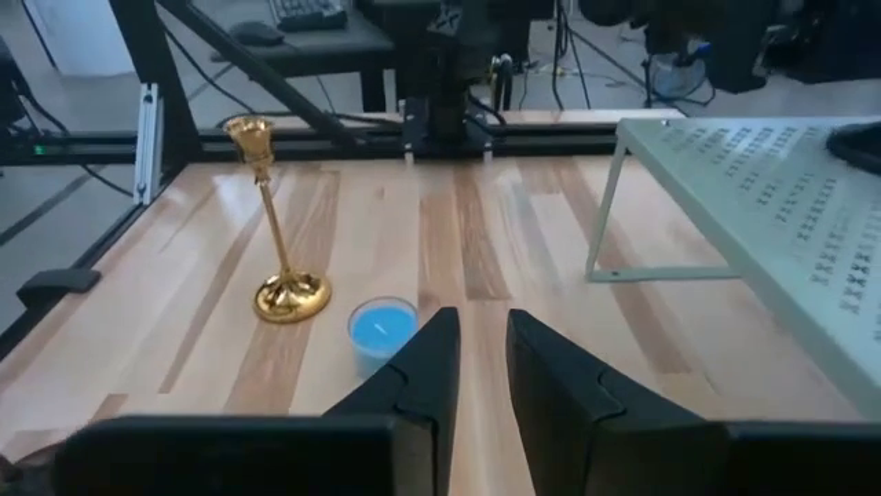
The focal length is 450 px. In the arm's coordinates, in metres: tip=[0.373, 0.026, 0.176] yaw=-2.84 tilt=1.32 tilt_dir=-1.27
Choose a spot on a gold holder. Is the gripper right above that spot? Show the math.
Gold holder: pixel (292, 296)
Spot straight below the gripper: below the picture
Gap right in the picture ≈ -0.140 m
Gap up in the picture ≈ 0.210 m
Picture right, in the arm's axes = (cos(yaw), sin(yaw)) = (cos(-2.84), sin(-2.84)) = (-0.955, -0.297)
Picture up, in the arm's axes = (-sin(yaw), cos(yaw)) = (0.297, -0.955)
Move = gap right × picture right + gap up × picture up = -0.140 × (-0.955, -0.297) + 0.210 × (0.297, -0.955) = (0.196, -0.159) m
New position = tip + move = (0.373, 0.026) + (0.196, -0.159) = (0.569, -0.133) m
Length of the move = √(0.196² + (-0.159)²) = 0.252 m
Lined up (within 0.02 m)? 0.252 ≥ 0.02, so no
